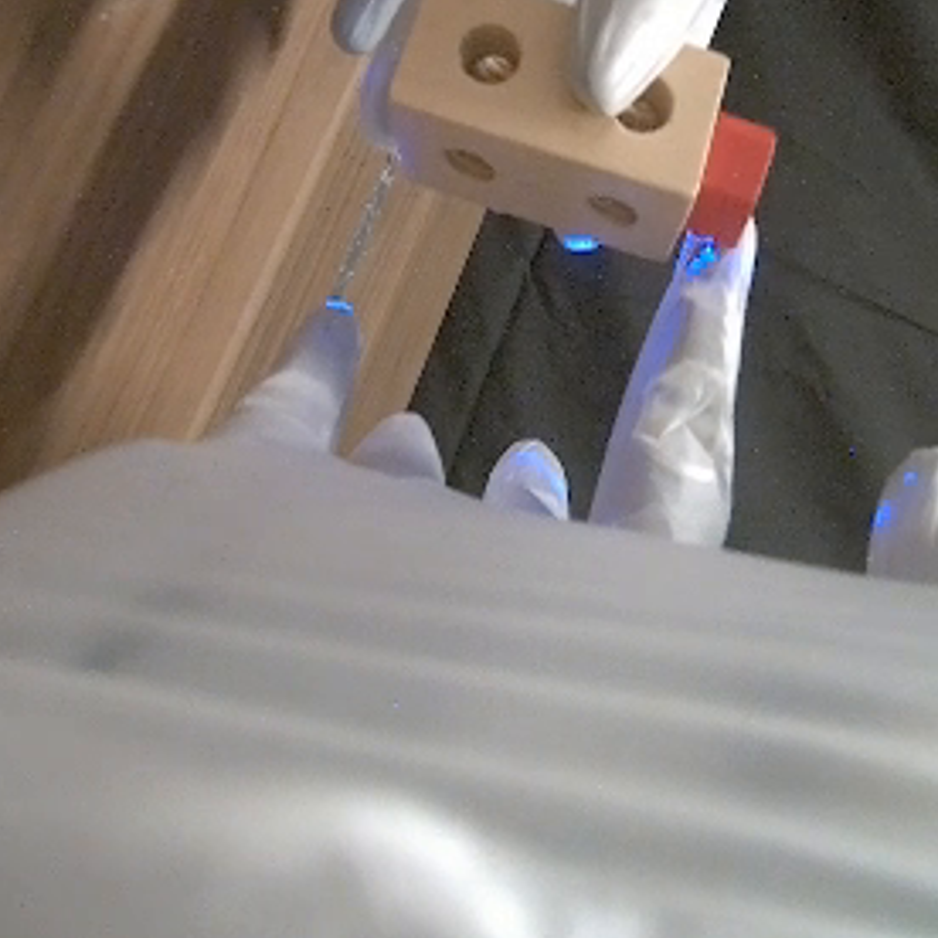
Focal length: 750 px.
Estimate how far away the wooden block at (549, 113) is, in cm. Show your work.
Physical span: about 5.7 cm
Opposite edges: (402, 64), (702, 164)
Span in the image = sqrt((702 - 402)^2 + (164 - 64)^2) = 316 px
Depth = focal length * physical span / span in the image = 750 * 5.7 / 316 = 13.5 cm
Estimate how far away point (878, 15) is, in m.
0.747
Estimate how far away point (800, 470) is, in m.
0.660
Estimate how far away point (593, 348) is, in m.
0.656
